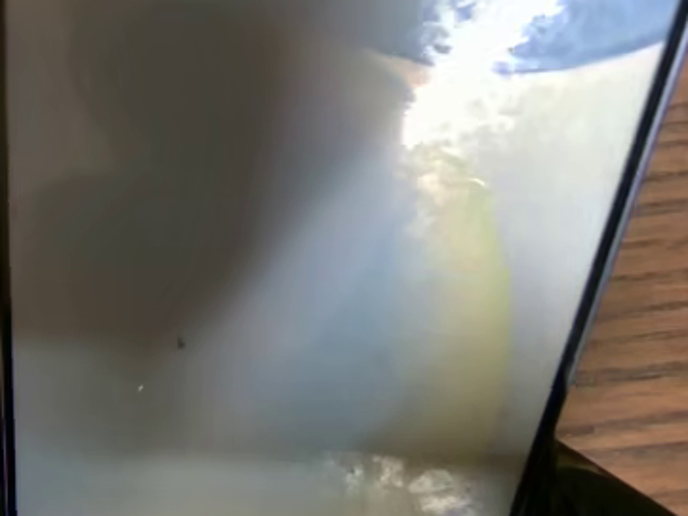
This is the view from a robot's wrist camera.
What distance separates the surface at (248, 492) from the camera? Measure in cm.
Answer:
about 8.5 centimeters
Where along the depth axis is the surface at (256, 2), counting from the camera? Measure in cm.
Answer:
about 6.4 centimeters
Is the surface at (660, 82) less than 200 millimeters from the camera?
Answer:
yep
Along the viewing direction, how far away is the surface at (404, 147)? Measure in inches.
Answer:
about 2.8 inches
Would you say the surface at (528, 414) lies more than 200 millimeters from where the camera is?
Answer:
nope
